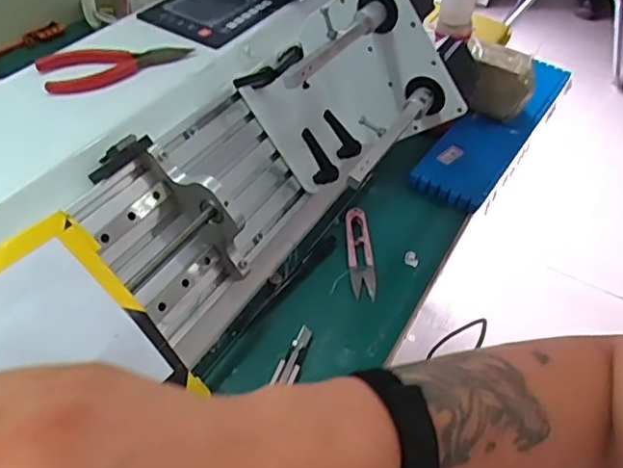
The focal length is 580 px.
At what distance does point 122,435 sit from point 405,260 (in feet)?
1.182

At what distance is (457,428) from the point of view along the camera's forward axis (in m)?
0.297

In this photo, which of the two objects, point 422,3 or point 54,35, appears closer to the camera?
point 422,3

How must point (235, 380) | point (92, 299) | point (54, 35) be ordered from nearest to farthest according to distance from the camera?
point (92, 299), point (235, 380), point (54, 35)

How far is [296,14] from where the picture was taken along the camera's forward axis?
1.828ft

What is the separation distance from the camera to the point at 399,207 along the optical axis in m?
0.582

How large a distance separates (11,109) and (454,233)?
15.80 inches

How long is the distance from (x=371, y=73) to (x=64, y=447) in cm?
39.9

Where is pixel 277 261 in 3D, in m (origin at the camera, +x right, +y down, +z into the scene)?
(-0.029, 0.024, 0.505)

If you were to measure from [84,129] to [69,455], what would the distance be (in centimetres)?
27.7

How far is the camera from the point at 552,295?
5.683 feet

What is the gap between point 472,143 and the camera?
0.653m

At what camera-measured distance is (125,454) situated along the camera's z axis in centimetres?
21.3

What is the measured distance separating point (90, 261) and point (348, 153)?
265 mm

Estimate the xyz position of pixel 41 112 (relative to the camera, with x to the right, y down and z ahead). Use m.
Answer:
(-0.199, -0.090, 0.427)

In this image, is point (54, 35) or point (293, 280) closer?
point (293, 280)

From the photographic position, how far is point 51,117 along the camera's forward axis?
1.394ft

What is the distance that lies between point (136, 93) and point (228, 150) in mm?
84

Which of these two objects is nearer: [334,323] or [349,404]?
[349,404]

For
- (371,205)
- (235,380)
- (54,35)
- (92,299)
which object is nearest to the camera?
(92,299)

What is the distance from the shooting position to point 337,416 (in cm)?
27.3

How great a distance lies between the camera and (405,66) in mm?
491

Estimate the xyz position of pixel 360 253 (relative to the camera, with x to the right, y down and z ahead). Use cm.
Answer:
(4.5, 1.8, 53.1)
